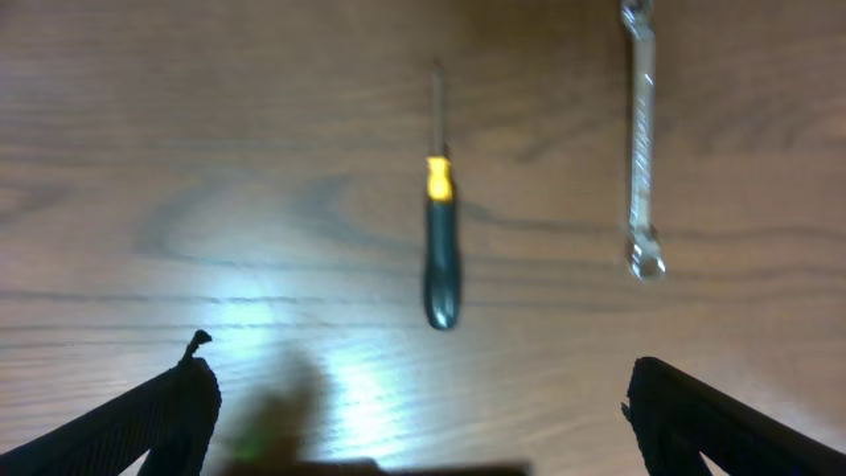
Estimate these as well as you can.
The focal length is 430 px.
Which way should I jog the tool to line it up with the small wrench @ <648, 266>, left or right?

right

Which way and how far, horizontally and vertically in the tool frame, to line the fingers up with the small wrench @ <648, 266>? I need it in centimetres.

right: 13.6 / down: 5.1

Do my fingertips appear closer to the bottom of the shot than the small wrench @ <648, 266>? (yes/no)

Yes

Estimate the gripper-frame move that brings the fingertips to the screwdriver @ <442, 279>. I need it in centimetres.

right: 1.2 / down: 5.3 / forward: 14.1

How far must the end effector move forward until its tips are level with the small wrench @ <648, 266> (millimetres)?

154

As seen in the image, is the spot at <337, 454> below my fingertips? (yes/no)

Yes

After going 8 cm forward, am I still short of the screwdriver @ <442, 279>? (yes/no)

Yes

